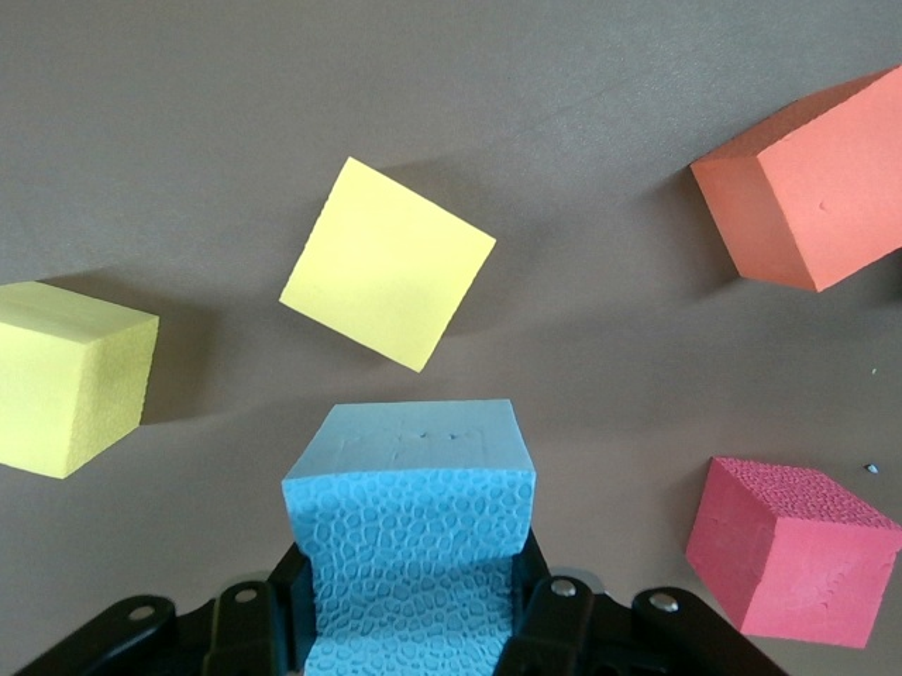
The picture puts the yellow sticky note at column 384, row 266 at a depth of 20.4cm.
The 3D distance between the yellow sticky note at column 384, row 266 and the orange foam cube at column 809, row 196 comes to 16.4cm.
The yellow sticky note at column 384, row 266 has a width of 6.0cm.
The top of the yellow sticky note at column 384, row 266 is 6.0cm above the table.
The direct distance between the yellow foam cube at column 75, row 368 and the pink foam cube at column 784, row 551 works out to 30.4cm.
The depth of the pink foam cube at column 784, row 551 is 23.6cm.
